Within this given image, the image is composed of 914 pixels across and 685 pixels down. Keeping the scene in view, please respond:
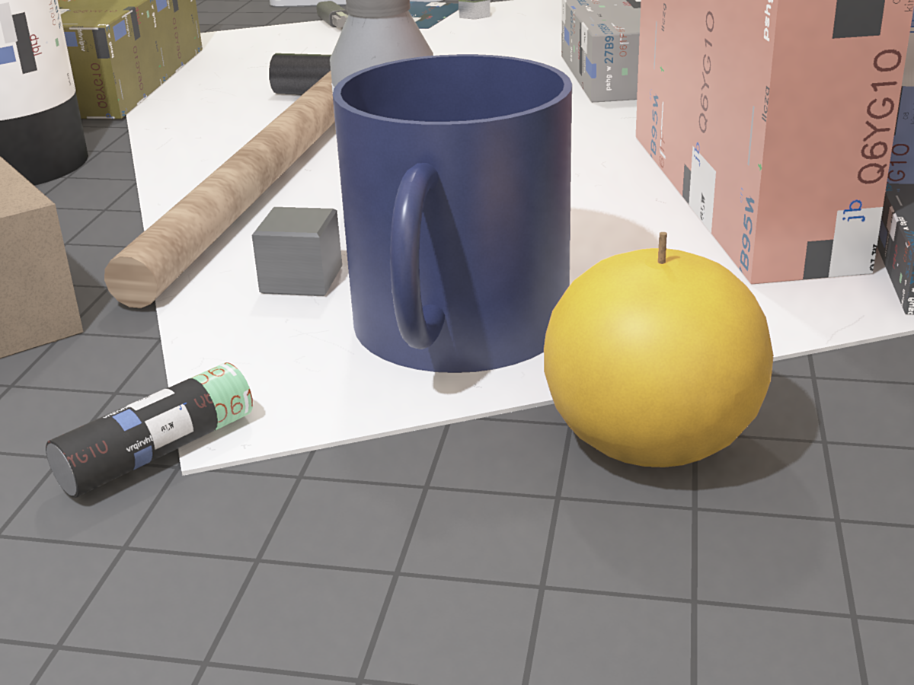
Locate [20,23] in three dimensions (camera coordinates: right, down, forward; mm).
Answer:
(-232, -170, 613)

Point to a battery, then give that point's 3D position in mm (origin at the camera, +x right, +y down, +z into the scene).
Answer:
(148, 428), at (-104, 29, 390)

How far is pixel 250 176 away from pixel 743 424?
0.315 meters

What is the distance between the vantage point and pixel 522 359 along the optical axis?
17.82 inches

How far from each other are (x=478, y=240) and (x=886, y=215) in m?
0.207

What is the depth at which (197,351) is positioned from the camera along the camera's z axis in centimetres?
47.0

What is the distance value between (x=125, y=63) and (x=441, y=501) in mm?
484

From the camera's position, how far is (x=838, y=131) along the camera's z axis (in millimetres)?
474

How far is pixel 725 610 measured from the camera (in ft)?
1.080

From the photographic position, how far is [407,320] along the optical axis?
0.399 metres

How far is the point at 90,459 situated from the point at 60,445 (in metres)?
0.010

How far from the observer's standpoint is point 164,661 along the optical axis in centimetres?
31.9

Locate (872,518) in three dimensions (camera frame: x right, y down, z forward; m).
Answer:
(0.131, 0.056, 0.363)

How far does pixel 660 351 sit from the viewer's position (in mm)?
350

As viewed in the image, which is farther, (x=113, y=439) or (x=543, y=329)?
(x=543, y=329)

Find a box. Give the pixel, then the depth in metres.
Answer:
(602, 46), 0.722 metres

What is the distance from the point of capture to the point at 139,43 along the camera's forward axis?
0.770m

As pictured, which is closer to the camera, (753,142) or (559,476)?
(559,476)

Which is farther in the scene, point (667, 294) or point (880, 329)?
point (880, 329)
